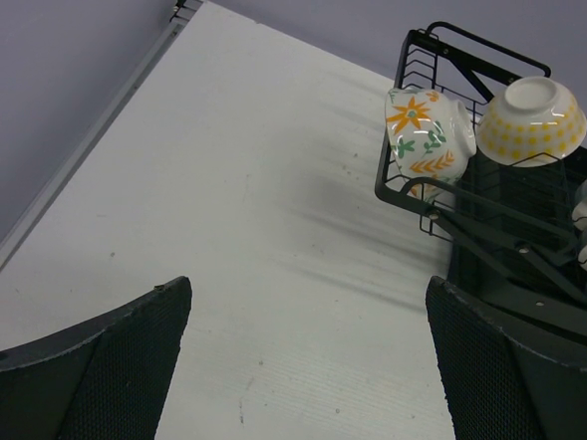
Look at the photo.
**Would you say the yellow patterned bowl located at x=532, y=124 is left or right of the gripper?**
Right

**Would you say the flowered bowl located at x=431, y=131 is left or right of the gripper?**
Right

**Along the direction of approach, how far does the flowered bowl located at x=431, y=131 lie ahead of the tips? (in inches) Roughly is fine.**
8 inches

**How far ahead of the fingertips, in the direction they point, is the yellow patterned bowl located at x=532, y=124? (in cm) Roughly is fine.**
29 centimetres

